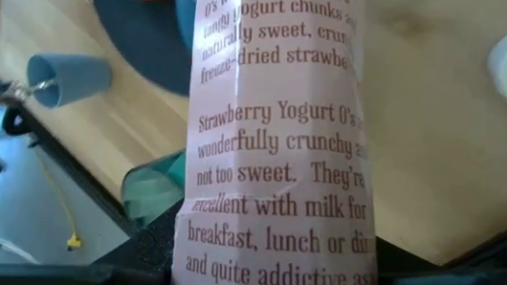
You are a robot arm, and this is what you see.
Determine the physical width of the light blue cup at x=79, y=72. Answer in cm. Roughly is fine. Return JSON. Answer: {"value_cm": 7}
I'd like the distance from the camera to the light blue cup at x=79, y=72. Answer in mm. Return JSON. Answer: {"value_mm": 443}
